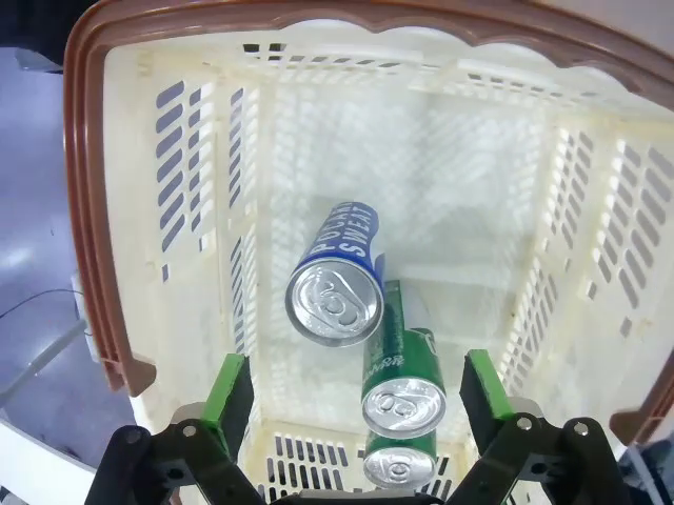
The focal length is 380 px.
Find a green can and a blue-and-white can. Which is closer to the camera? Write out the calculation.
Green can: pixel (402, 380), depth ~ 20.9 cm
Blue-and-white can: pixel (337, 279), depth ~ 18.8 cm
Compare the depths: 18.8 < 20.9
Answer: blue-and-white can
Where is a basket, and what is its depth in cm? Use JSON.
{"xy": [159, 210], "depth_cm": 15.5}
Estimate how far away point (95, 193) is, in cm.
10.9
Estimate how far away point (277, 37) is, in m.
0.10
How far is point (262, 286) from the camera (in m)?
0.34
